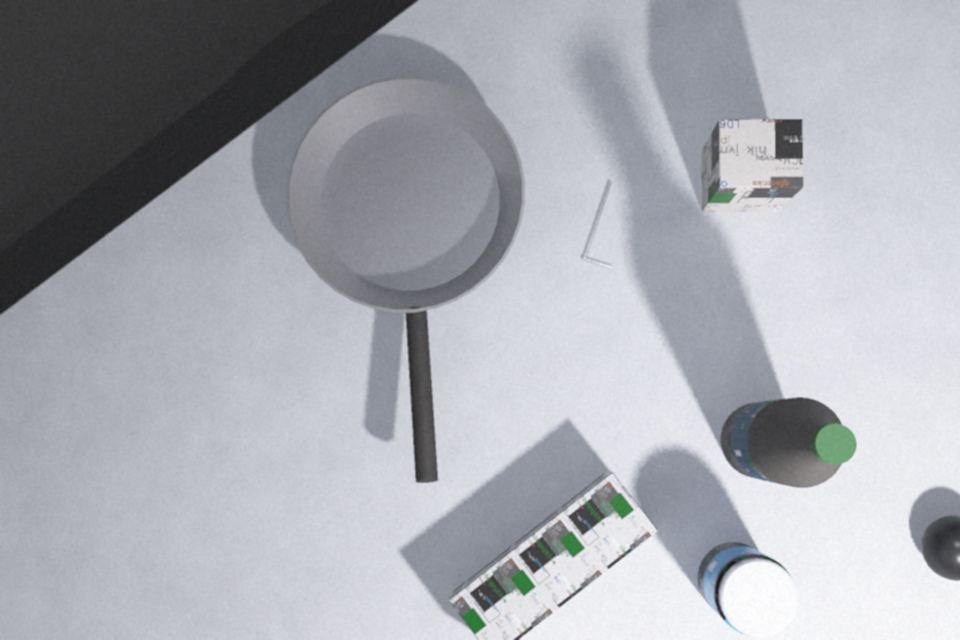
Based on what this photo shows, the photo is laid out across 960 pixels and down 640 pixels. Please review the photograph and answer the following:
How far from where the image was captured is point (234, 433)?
3.831 ft

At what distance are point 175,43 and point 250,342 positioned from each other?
30.6 centimetres

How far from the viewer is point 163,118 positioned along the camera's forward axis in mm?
1228

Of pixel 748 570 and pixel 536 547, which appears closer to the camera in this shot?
pixel 748 570

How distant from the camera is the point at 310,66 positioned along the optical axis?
136.4 cm

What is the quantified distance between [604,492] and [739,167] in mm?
327

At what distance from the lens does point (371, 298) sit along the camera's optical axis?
114.0cm

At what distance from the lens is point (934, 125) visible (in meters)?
1.16

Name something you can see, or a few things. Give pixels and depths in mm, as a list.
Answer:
- jar (747, 589): 992 mm
- bottle (787, 441): 914 mm

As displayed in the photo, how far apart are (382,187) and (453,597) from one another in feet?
1.38

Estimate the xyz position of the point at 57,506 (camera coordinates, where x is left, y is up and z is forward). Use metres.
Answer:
(0.434, -0.192, 1.170)

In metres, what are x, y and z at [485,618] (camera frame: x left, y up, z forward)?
(-0.005, -0.280, 1.068)

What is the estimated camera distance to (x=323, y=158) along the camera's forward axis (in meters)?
1.18

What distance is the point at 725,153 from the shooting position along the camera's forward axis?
1.05 m

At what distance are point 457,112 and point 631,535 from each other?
45.7 centimetres

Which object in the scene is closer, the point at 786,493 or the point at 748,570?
the point at 748,570

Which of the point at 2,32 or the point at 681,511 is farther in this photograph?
the point at 681,511

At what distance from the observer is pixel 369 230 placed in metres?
1.18
